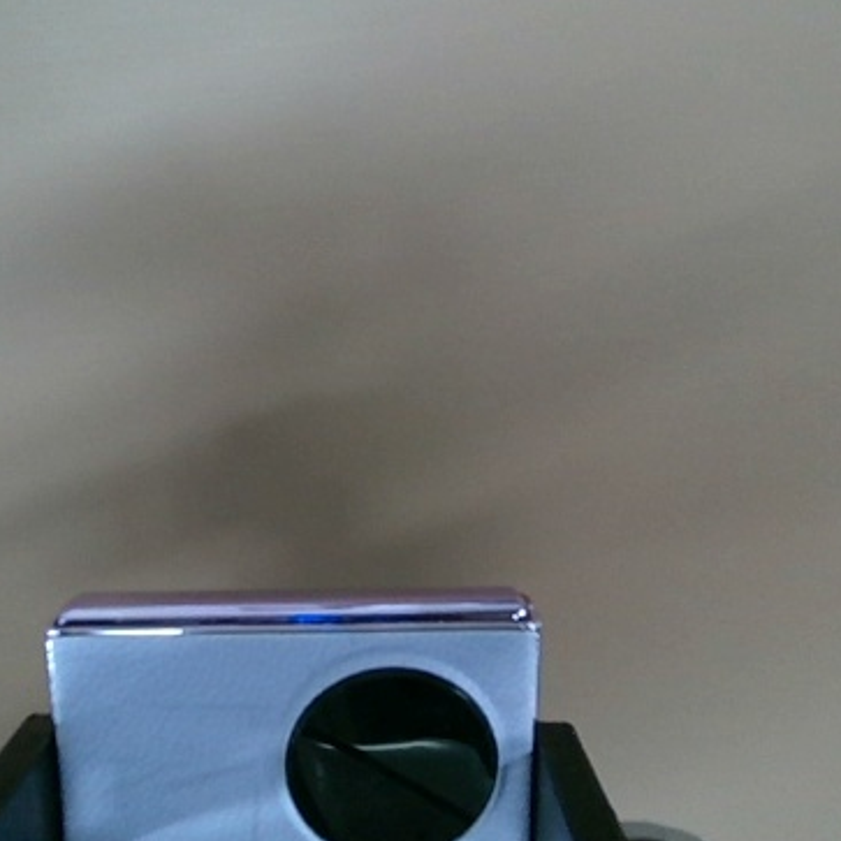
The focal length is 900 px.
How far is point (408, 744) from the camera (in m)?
0.133
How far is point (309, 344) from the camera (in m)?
0.257
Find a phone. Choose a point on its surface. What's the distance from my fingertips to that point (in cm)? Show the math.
Where the fingertips would meet: pixel (300, 750), depth ≈ 16.4 cm
Phone: pixel (295, 770), depth ≈ 13.4 cm
Ahead = object depth − fingertip depth = 13.4 − 16.4 = -3.0 cm
Right of the fingertips ≈ 0.1 cm
Down from the fingertips ≈ -0.9 cm
Total distance = √(ahead² + right² + down²) = √((-3.0)² + 0.1² + (-0.9)²) = 3.1 cm
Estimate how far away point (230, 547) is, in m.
0.273
